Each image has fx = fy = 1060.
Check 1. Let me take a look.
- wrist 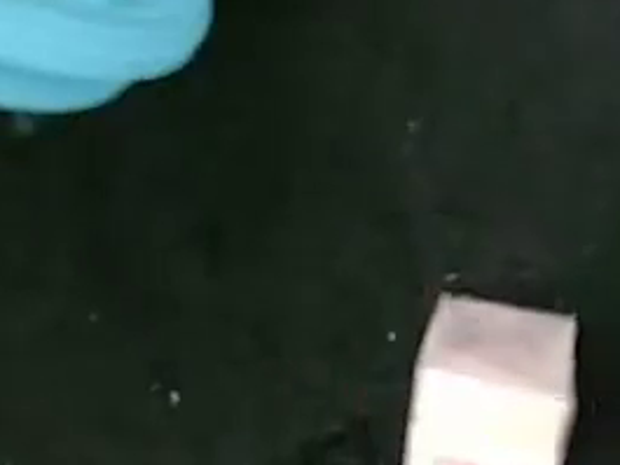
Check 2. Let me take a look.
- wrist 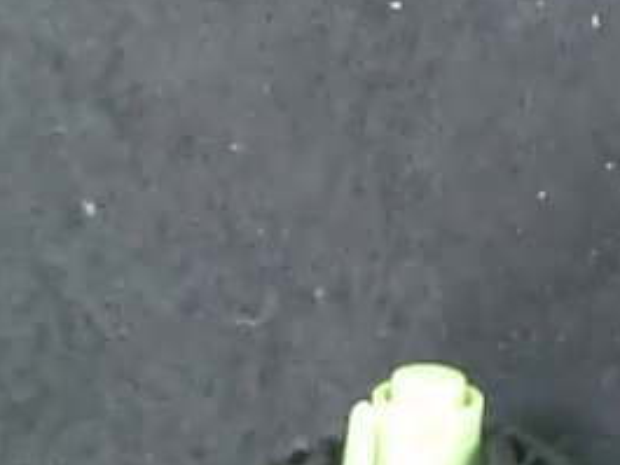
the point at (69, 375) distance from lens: 0.148 metres
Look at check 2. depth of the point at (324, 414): 0.143 metres
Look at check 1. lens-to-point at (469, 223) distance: 0.114 metres
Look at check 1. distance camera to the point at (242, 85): 0.112 metres
